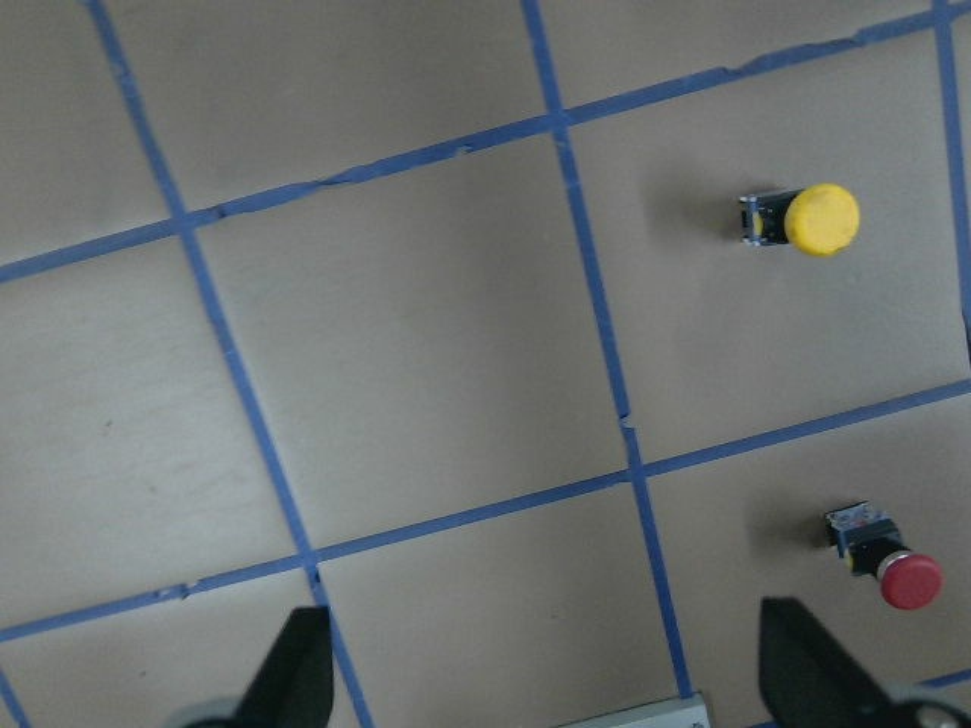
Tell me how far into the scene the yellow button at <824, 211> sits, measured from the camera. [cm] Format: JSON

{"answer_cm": 36.9}

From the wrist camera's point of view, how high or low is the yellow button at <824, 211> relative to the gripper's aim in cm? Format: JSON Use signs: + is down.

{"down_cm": -11.4}

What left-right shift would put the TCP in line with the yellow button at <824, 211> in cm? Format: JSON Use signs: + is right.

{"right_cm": 16.3}

